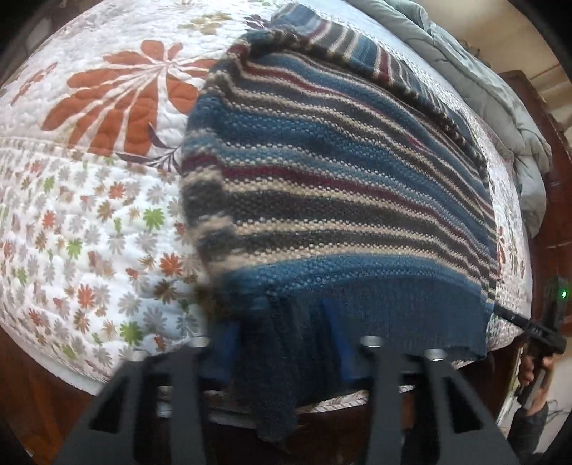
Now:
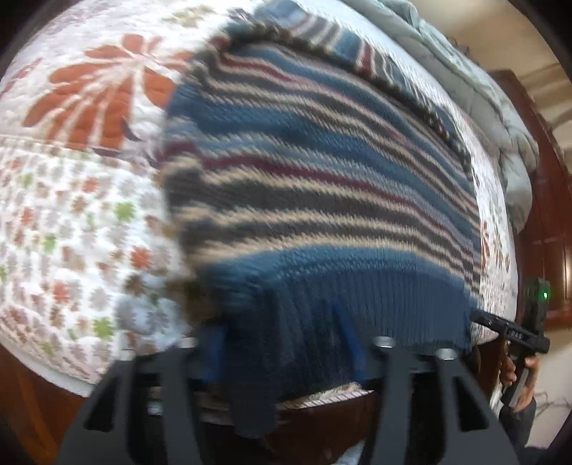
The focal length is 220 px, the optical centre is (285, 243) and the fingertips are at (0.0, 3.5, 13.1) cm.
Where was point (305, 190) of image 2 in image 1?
[331, 199]
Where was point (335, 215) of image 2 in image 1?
[360, 224]
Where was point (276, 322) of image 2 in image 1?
[294, 329]
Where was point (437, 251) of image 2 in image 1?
[455, 258]
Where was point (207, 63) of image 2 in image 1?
[229, 70]
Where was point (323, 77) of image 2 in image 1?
[343, 84]
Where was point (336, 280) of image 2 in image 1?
[360, 288]
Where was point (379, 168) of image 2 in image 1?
[400, 176]
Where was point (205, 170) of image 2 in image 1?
[225, 180]
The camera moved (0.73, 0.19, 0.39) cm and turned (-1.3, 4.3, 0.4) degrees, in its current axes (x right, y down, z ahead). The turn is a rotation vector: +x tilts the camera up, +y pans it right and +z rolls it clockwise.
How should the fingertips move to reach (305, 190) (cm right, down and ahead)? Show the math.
Same point in image 1: (331, 199)
Lens distortion: small
Without the rotation = (331, 199) rotated by (1.3, -4.3, -0.4) degrees = (314, 194)
Parallax in x = 314 - 305 = 9 px, too small to triangulate
Depth by eye: about 15.2 cm
Right of the camera = (x - centre x) * depth / focal length = (305 - 285) * 15.2 / 220 = 1.4 cm
Down from the camera = (y - centre y) * depth / focal length = (190 - 243) * 15.2 / 220 = -3.7 cm
Offset = (right, down, depth) - fingertips = (1.4, -3.7, 15.2) - (0.0, 3.5, 13.1) = (1.4, -7.2, 2.1) cm
Between the fingers? no
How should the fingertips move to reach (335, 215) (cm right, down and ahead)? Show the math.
Same point in image 1: (360, 224)
Lens distortion: small
Without the rotation = (360, 224) rotated by (1.3, -4.3, -0.4) degrees = (342, 219)
Parallax in x = 342 - 335 = 7 px, too small to triangulate
Depth by eye: about 16.1 cm
Right of the camera = (x - centre x) * depth / focal length = (335 - 285) * 16.1 / 220 = 3.7 cm
Down from the camera = (y - centre y) * depth / focal length = (215 - 243) * 16.1 / 220 = -2.0 cm
Offset = (right, down, depth) - fingertips = (3.7, -2.0, 16.1) - (0.0, 3.5, 13.1) = (3.7, -5.5, 3.0) cm
Between the fingers? no
